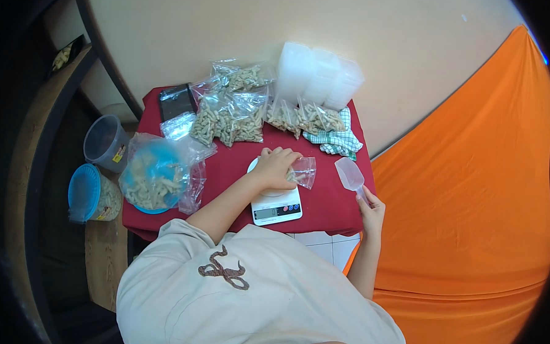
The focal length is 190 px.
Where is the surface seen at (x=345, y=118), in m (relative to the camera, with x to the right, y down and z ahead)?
(0.246, -0.185, 0.605)

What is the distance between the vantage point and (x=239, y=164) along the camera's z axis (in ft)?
1.757

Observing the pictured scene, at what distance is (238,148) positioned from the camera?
54.2 centimetres

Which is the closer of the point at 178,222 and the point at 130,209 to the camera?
the point at 178,222

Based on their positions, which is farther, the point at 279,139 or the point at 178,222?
the point at 279,139

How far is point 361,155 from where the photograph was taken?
60.8cm

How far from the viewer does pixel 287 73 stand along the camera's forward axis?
47.9 centimetres

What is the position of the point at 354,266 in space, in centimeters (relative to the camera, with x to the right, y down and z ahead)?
(19.9, 23.6, 39.9)

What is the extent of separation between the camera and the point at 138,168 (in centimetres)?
44.0

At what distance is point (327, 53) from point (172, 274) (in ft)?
2.045

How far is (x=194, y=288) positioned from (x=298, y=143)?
1.648 ft

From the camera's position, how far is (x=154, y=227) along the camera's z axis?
42.1 cm

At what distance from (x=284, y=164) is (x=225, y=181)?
0.188m

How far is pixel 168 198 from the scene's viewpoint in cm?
42.8

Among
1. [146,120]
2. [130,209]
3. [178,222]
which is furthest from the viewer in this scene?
[146,120]

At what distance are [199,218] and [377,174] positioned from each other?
1182 millimetres

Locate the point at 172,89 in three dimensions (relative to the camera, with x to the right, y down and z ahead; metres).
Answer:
(-0.371, -0.298, 0.564)

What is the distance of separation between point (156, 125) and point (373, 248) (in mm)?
722

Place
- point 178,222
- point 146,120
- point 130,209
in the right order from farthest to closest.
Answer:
point 146,120
point 130,209
point 178,222

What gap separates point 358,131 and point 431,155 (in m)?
0.510

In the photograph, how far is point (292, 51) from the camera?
0.448 m

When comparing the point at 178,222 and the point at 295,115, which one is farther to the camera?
the point at 295,115

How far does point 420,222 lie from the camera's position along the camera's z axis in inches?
31.31
